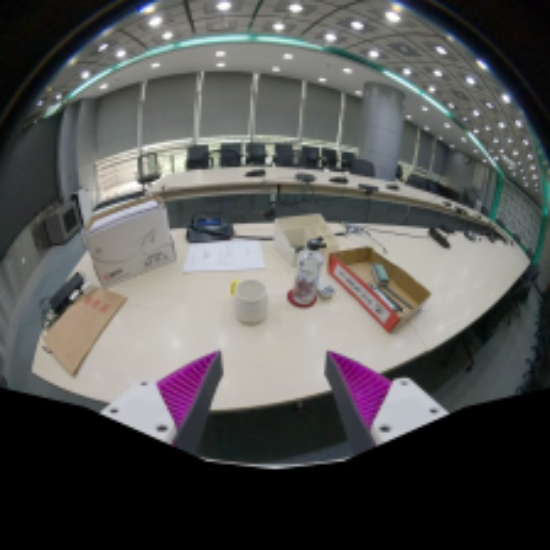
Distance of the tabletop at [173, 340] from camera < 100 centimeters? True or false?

True

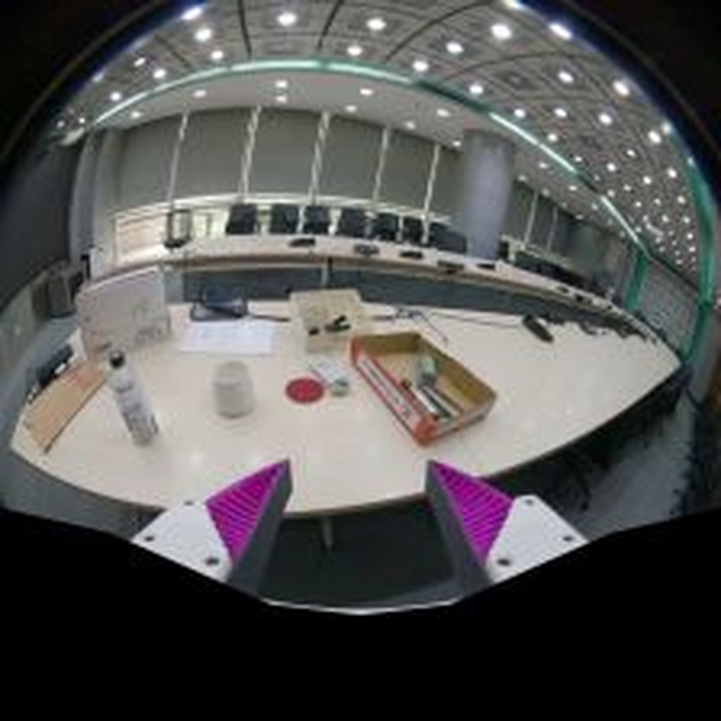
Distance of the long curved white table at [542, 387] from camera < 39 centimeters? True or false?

False

